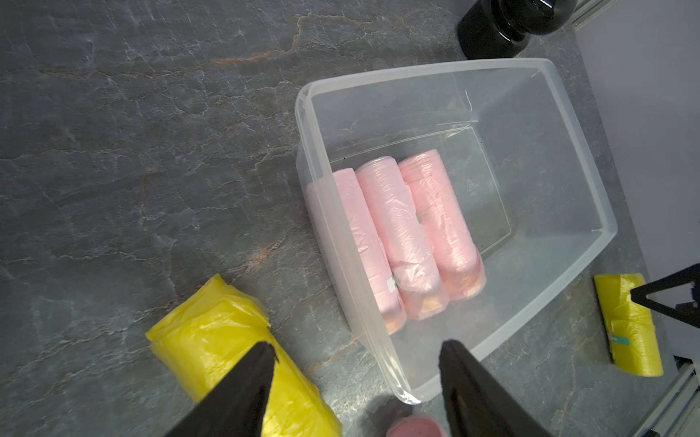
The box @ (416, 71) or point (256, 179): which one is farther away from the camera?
point (256, 179)

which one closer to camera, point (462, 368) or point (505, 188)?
point (462, 368)

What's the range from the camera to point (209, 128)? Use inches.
8.2

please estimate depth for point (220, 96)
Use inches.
8.5

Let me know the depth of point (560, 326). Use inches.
13.3

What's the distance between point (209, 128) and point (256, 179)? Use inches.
2.2

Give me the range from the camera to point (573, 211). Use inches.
10.9

